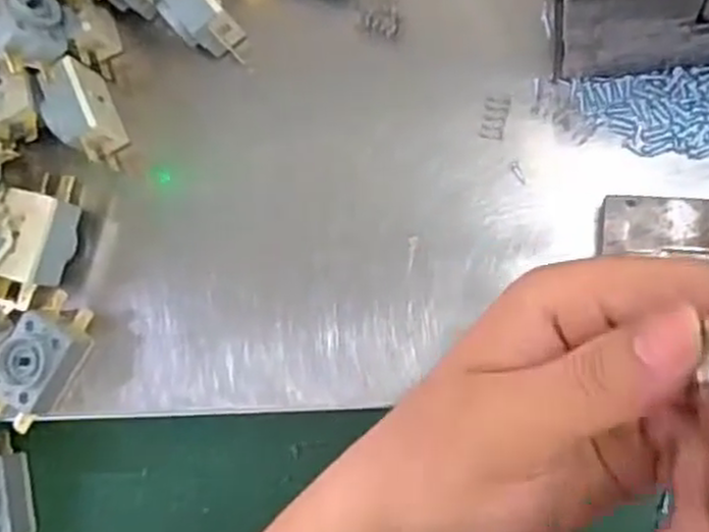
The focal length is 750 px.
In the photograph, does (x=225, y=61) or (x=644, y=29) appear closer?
(x=644, y=29)

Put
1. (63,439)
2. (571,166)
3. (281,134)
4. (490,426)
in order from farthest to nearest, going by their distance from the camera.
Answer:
1. (63,439)
2. (281,134)
3. (571,166)
4. (490,426)

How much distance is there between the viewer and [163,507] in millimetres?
356

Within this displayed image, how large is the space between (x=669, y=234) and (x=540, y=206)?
5.5cm

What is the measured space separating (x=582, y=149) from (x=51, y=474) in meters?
0.282

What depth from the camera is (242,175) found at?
0.334 metres

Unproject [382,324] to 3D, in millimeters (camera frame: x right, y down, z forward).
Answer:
(12, 24, 309)

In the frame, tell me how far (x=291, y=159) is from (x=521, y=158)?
9.9cm

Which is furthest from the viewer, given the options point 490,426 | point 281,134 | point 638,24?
point 281,134

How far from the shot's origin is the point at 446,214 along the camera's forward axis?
307 millimetres

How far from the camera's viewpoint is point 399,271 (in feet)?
1.014

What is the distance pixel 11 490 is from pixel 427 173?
0.232m

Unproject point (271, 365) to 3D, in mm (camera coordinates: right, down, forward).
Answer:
(-34, 41, 319)

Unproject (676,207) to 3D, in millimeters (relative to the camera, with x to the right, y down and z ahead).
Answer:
(115, -21, 259)

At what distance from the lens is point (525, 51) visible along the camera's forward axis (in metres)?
0.307

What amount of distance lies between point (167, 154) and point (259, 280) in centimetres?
7.6

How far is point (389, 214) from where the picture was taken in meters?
0.314

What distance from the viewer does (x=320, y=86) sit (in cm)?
33.1

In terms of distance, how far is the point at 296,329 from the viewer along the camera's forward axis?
0.317 meters

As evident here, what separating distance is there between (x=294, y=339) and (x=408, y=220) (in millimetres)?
68

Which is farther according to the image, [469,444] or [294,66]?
[294,66]

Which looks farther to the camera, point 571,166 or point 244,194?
point 244,194

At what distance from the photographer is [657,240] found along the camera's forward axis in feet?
0.851
